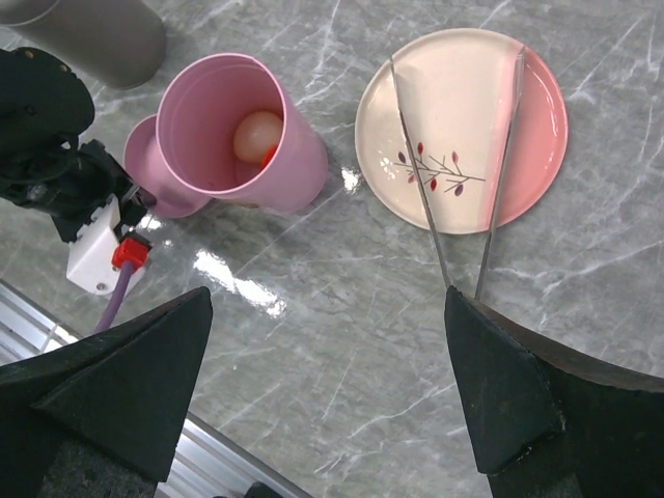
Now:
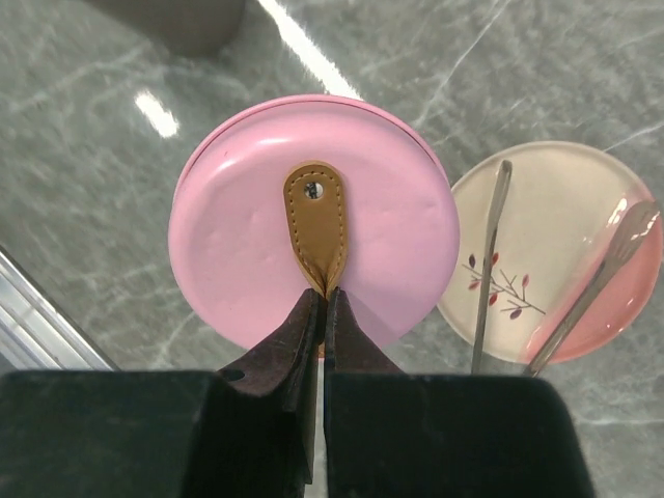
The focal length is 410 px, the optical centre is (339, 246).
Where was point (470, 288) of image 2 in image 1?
[410, 182]
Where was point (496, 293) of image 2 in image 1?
[434, 177]
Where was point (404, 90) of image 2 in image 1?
[300, 48]
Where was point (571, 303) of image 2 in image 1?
[503, 162]
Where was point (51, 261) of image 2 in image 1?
[58, 289]
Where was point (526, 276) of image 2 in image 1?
[454, 153]
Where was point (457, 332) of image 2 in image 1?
[415, 225]
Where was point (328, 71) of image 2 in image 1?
hidden
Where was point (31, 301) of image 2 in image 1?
[47, 331]
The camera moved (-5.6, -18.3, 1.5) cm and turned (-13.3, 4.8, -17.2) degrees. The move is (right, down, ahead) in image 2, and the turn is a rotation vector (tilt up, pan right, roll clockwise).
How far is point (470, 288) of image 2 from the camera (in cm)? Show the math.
In image 1: (410, 182)
Lens distortion: small
Without the rotation = (410, 182) rotated by (13.3, -4.8, 17.2) degrees = (410, 103)
Disparity in y = 103 - 288 = -185 px
Pixels from centre = 103 - 246 = -143 px
Depth = (focal length * move down - pixels from centre * move ahead) / disparity = (410 * (-18.3) - (-143) * 1.5) / (-185) = (-7503 - (-214.5)) / (-185) = -7288.5 / (-185) = 39.4 cm
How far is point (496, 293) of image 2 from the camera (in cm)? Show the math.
In image 1: (434, 177)
Lens distortion: small
Without the rotation = (434, 177) rotated by (13.3, -4.8, 17.2) degrees = (435, 105)
Disparity in y = 105 - 293 = -188 px
Pixels from centre = 105 - 246 = -141 px
Depth = (focal length * move down - pixels from centre * move ahead) / disparity = (410 * (-18.3) - (-141) * 1.5) / (-188) = (-7503 - (-211.5)) / (-188) = -7291.5 / (-188) = 38.8 cm
